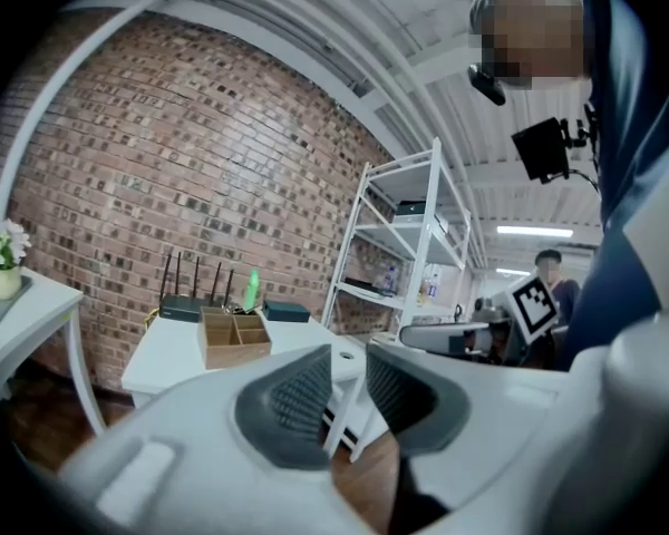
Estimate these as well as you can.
Depth-wise, of the point at (268, 153) and the point at (345, 252), the nearer is the point at (268, 153).
Relative to the camera, the point at (371, 187) sits at a depth of 121.1 cm.
The distance from the camera to the point at (361, 137) exceeds that to the point at (386, 397) by 104.9 cm.
Between the point at (308, 281) and the point at (268, 153), the distance is 79.5 cm.
